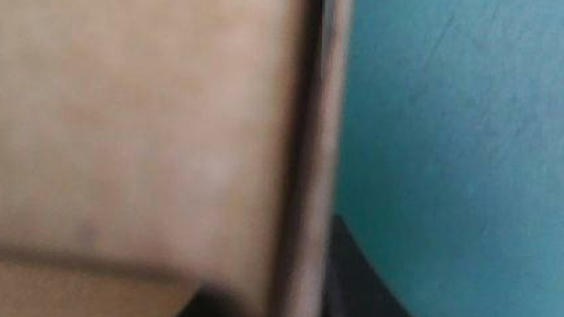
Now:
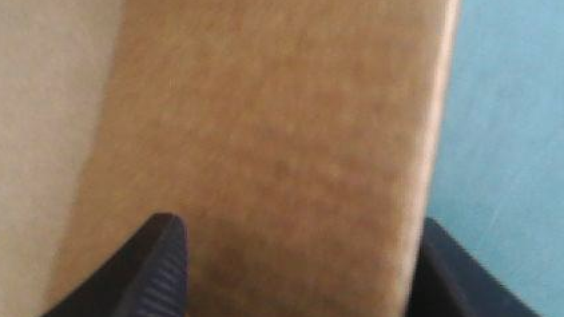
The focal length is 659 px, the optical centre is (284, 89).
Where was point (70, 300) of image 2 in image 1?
on the gripper
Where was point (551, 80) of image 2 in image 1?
out of view
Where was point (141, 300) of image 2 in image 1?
on the gripper
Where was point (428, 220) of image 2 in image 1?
on the gripper
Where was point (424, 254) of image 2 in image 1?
on the gripper
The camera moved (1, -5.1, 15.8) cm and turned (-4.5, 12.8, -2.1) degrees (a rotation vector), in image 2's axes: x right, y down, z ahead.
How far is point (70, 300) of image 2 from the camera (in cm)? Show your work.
Match in image 1: it moves with the camera, so can't triangulate
Depth ≈ 8.7 cm
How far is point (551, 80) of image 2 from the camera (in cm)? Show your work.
Match in image 1: out of view, so can't triangulate
Depth ≈ 19.6 cm
